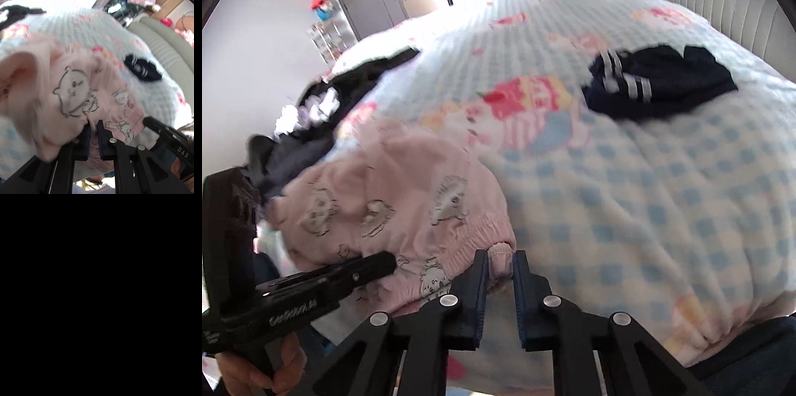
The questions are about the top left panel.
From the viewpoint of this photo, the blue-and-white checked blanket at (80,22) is 0.428 m away.
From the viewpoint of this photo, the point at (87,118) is 0.110 m away.
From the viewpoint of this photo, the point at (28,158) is 0.075 m away.
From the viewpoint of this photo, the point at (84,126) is 0.104 m away.
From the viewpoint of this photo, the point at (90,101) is 0.120 m away.
